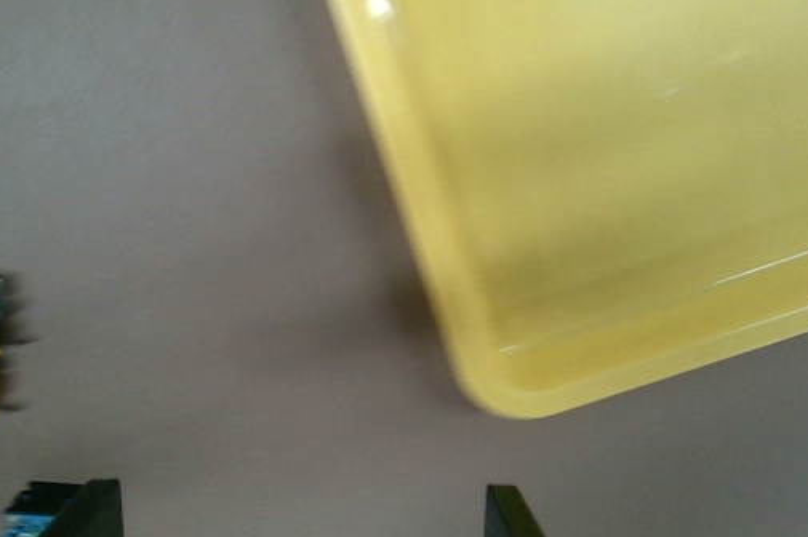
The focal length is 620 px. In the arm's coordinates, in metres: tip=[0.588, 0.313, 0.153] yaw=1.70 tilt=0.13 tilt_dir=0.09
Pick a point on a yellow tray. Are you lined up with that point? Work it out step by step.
Yellow tray: at (607, 75)
Going straight down, the gripper lands at: (326, 312)
Gap right in the picture ≈ 0.133 m
Gap up in the picture ≈ 0.114 m
Picture right, in the arm's axes = (cos(yaw), sin(yaw)) = (cos(1.70), sin(1.70)) = (-0.129, 0.992)
Picture up, in the arm's axes = (-sin(yaw), cos(yaw)) = (-0.992, -0.129)
Move = gap right * picture right + gap up * picture up = 0.133 * (-0.129, 0.992) + 0.114 * (-0.992, -0.129) = (-0.130, 0.117) m
New position = tip + move = (0.588, 0.313) + (-0.130, 0.117) = (0.458, 0.430) m
Length of the move = sqrt((-0.130)^2 + 0.117^2) = 0.175 m
Lined up (within 0.02 m)? 0.175 >= 0.02, so no
